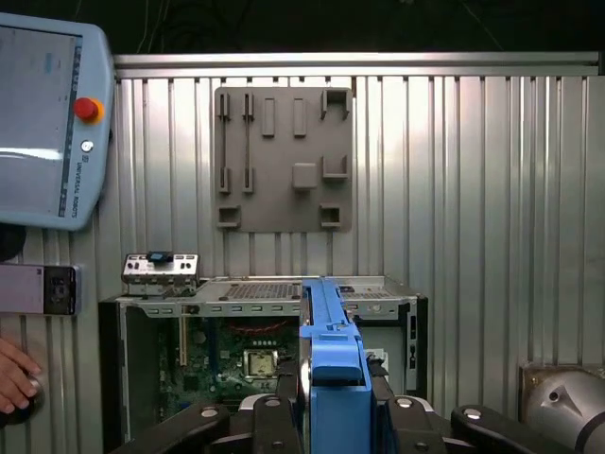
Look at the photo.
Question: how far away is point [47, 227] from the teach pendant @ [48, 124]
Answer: 0.148 m

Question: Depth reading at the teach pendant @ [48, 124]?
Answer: 0.530 m

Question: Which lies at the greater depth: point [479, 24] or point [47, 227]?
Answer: point [479, 24]

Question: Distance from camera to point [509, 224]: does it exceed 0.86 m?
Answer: no

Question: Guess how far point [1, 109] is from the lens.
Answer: 0.530 m

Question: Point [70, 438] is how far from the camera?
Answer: 0.582 m

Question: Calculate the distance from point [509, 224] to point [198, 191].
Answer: 0.486 m

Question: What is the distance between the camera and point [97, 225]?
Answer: 0.571 m

